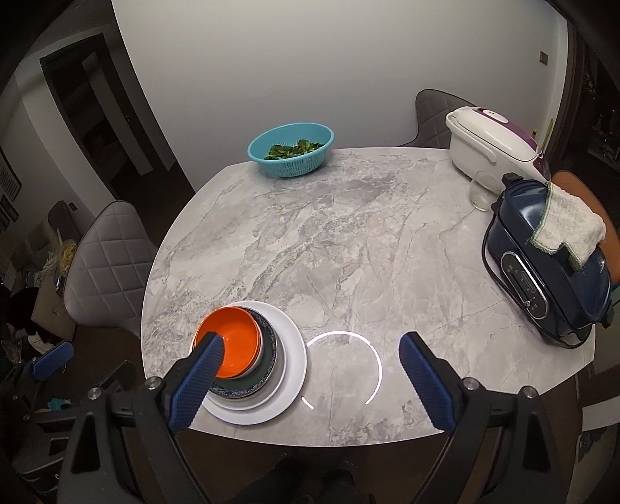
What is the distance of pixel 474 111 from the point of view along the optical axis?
0.410 m

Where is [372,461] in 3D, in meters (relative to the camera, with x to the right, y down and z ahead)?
(0.280, 0.880, 0.793)

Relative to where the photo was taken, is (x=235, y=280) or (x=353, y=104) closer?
(x=235, y=280)

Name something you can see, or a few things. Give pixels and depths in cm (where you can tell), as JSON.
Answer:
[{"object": "glass", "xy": [480, 193]}, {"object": "white rice cooker", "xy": [490, 144], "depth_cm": 37.9}, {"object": "dark blue appliance", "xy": [550, 271]}, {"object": "orange bowl", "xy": [233, 341], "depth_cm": 34.0}]

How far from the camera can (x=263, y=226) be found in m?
0.533

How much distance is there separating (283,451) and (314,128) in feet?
4.353

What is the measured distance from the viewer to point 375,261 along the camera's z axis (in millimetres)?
441

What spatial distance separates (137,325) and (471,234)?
99.9cm

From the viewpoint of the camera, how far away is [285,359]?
33.4 cm

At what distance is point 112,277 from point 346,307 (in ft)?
2.348

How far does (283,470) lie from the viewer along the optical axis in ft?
2.234

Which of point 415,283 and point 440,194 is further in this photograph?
point 440,194

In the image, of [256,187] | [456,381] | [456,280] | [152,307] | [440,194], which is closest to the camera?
[456,381]

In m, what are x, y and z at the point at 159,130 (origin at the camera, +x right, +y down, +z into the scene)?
(-1.640, -1.485, 1.855)

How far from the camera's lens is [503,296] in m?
0.352

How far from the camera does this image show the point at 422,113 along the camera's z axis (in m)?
0.844

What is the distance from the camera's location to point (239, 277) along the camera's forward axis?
46.8cm

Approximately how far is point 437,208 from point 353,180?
225 mm
